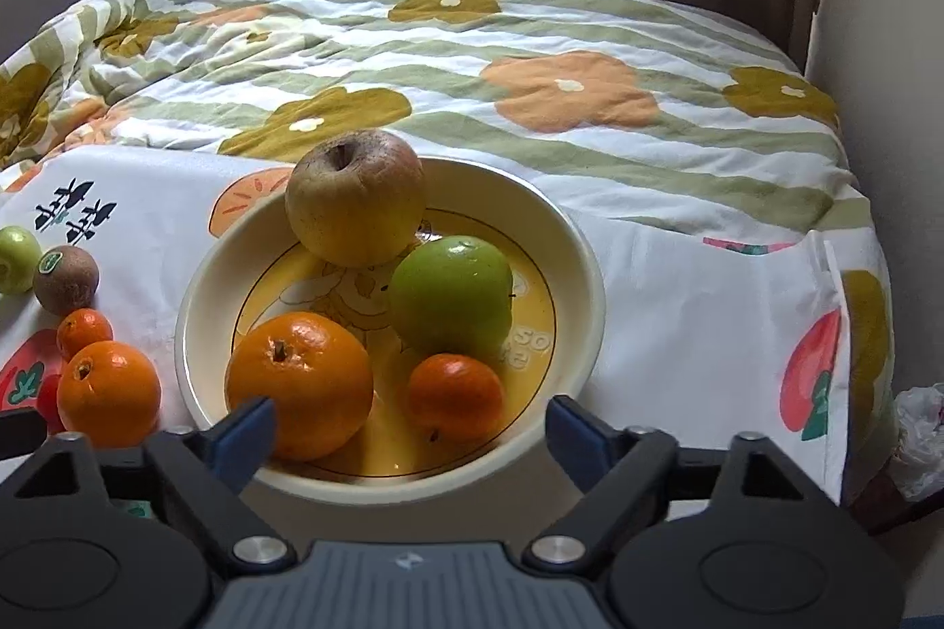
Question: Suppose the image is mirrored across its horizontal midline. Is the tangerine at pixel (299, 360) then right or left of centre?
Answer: Left.

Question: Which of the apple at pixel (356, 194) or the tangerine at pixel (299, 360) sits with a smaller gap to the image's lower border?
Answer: The tangerine.

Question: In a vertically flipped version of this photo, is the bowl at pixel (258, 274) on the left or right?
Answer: Left.

